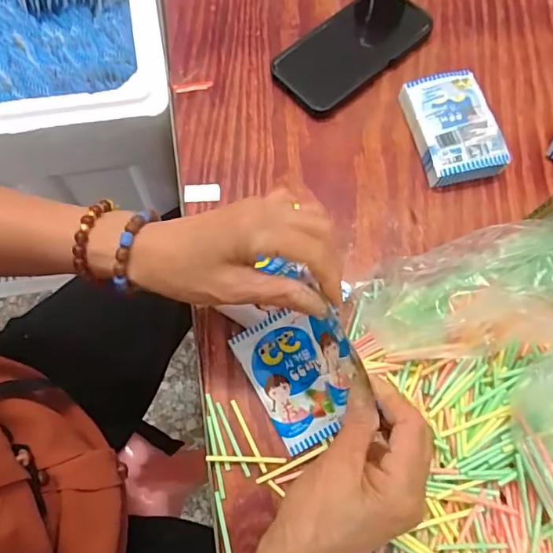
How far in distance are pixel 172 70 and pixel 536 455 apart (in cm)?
47.5

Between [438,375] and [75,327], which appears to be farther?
[75,327]

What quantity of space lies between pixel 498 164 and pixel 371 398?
28.0 centimetres

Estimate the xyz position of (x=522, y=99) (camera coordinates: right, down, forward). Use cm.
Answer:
(24.7, -17.6, 51.1)

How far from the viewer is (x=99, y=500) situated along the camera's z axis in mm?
384

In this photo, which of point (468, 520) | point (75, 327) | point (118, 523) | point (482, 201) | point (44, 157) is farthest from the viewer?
point (75, 327)

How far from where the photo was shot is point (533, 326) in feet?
1.12

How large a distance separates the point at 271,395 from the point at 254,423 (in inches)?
1.06

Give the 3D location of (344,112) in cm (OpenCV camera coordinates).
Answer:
(6.6, -16.0, 49.6)

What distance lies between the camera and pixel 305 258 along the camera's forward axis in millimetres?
293

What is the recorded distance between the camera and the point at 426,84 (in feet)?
1.58

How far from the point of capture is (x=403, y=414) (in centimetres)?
27.8

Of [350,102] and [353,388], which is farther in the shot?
[350,102]

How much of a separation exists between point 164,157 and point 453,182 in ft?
1.00

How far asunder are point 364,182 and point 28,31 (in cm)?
50.6

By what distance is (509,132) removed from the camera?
49.7 centimetres

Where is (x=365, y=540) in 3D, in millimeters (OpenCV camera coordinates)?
(47, 139, 250)

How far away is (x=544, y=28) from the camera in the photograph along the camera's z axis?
1.786 ft

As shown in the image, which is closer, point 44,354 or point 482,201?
point 482,201

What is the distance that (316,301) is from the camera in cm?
30.2

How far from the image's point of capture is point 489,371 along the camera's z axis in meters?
0.38

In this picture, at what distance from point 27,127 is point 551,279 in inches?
18.62

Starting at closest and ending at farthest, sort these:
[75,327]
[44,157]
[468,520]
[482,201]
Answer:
[468,520] → [482,201] → [44,157] → [75,327]
